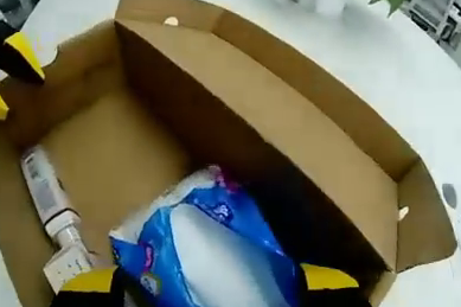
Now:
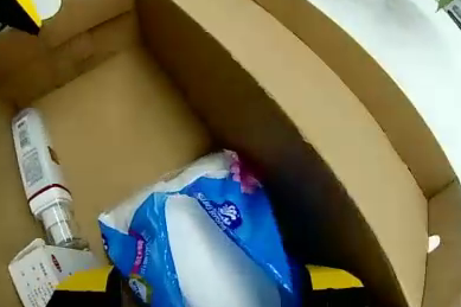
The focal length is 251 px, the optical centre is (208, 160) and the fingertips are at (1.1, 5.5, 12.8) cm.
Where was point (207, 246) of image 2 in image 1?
[205, 236]
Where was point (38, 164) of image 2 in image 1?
[49, 192]
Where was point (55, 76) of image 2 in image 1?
[55, 116]
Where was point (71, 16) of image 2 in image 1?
[67, 62]
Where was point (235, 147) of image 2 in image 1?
[218, 161]
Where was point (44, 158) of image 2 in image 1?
[54, 187]
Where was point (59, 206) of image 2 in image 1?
[73, 227]
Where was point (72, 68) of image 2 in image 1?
[69, 107]
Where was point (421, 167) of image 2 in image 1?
[386, 158]
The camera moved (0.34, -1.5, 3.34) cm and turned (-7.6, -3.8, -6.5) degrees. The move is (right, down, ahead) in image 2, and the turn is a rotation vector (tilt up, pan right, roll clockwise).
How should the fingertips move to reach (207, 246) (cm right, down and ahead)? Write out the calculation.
Same point in image 1: (205, 236)
Lens distortion: small
Corrected for the turn = (205, 236) rotated by (7.6, 3.8, 6.5) degrees = (215, 201)
Shift in y = 201 − 246 = -45 px
Pixels from centre = 201 − 160 = 41 px
Depth = (focal length × move down − pixels from centre × move ahead) ÷ shift = (251 × (-1.5) − 41 × 3.34) ÷ (-45) = (-376.5 − 136.94) ÷ (-45) = -513.44 ÷ (-45) = 11.4 cm
Right of the camera ≈ -0.1 cm
Down from the camera ≈ 4.1 cm
From the fingertips = (right, down, depth) − fingertips = (-0.1, 4.1, 11.4) − (1.1, 5.5, 12.8) = (-1.2, -1.4, -1.4) cm
Between the fingers? maybe
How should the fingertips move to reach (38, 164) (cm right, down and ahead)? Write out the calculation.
Same point in image 1: (49, 192)
Lens distortion: too large to triangulate
Depth by eye ≈ 14.5 cm
Right of the camera ≈ -11.9 cm
Down from the camera ≈ 0.3 cm
From the fingertips = (right, down, depth) − fingertips = (-11.9, 0.3, 14.5) − (1.1, 5.5, 12.8) = (-13.0, -5.2, 1.7) cm
Between the fingers? no
